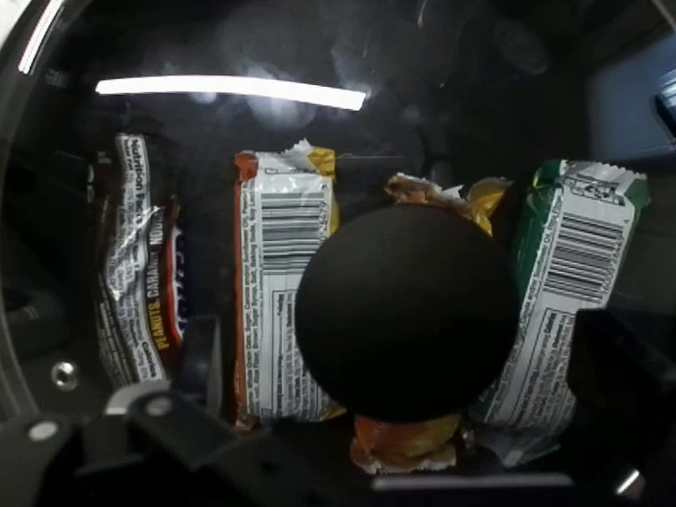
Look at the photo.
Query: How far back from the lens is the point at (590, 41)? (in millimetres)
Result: 264 millimetres.
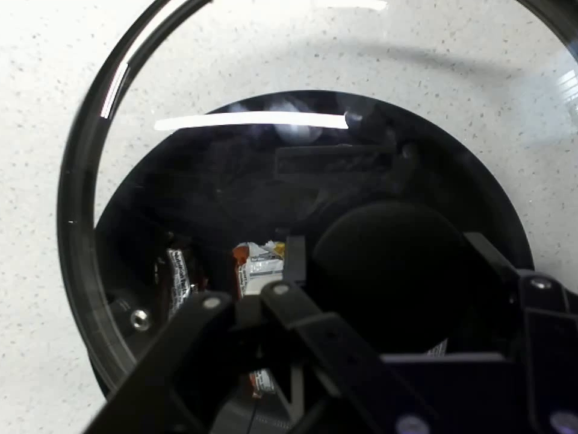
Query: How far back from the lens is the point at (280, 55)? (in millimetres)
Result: 296 millimetres.
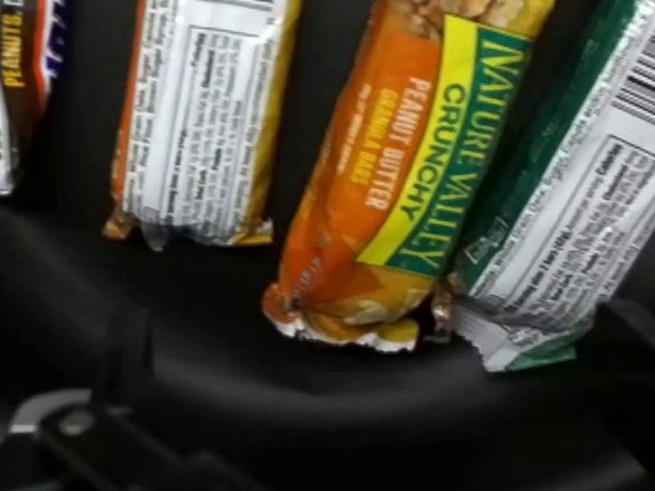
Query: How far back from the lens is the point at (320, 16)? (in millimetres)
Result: 226 millimetres.
